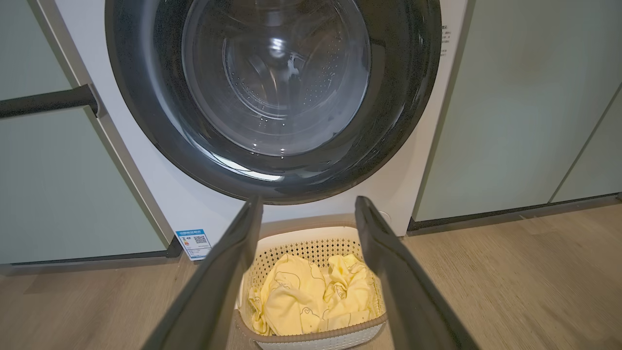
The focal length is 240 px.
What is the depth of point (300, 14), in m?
0.341
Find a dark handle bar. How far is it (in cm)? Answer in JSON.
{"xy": [49, 99], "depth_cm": 36.6}
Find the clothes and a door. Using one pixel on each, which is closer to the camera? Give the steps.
Clothes: pixel (311, 297), depth ≈ 47.3 cm
Door: pixel (146, 122), depth ≈ 36.6 cm
Depths: 36.6 < 47.3
Closer to the camera: door
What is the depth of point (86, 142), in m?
0.416
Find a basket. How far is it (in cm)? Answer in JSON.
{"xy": [316, 335], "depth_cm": 36.6}
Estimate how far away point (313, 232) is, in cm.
56.0
